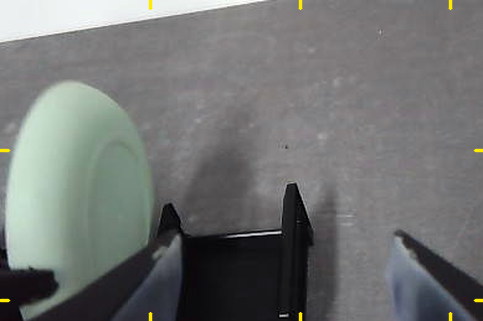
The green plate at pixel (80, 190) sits 24.3 cm from the gripper's fingertips.
